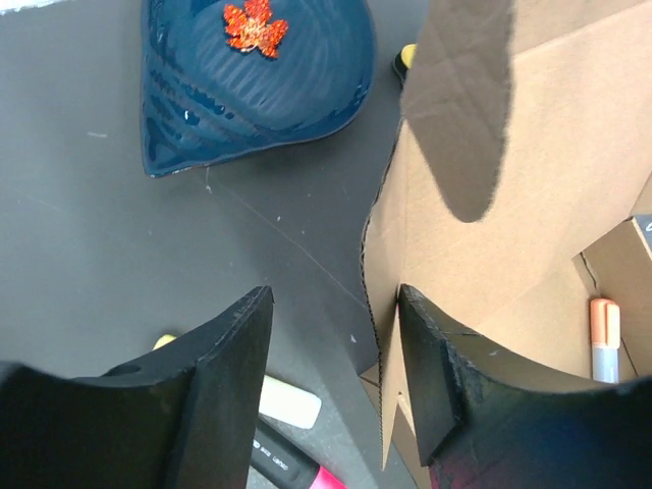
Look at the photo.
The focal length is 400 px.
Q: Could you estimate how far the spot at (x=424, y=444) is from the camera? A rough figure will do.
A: 11 centimeters.
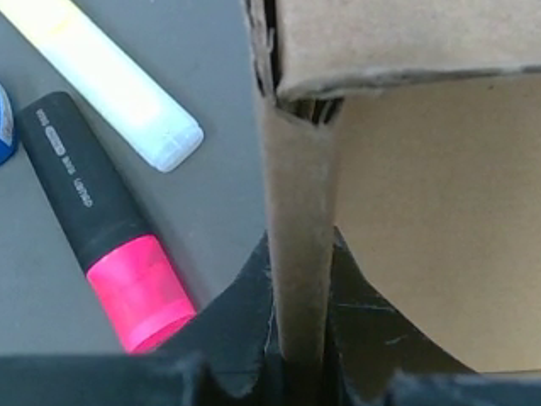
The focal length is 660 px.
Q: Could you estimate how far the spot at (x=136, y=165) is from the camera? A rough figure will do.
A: 25 centimeters.
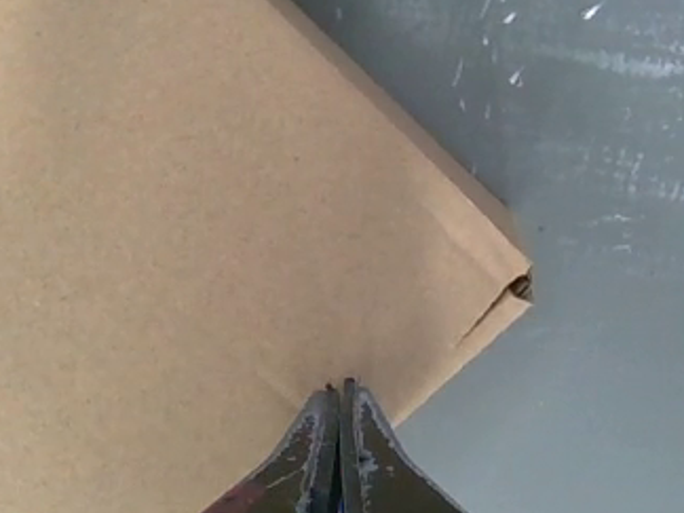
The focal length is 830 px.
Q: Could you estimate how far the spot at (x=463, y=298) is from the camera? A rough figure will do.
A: 17 centimeters.
